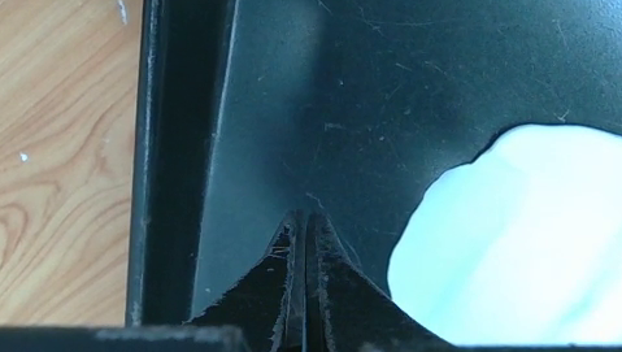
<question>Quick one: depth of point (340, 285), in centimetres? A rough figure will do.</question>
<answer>~10 cm</answer>
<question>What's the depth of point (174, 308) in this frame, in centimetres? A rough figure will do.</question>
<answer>~19 cm</answer>
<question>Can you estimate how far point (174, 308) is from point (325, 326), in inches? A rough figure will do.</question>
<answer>~5 in</answer>
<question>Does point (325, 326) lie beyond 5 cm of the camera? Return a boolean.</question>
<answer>true</answer>
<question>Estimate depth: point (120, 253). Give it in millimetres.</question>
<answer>~199 mm</answer>
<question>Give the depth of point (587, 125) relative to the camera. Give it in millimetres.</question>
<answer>~154 mm</answer>
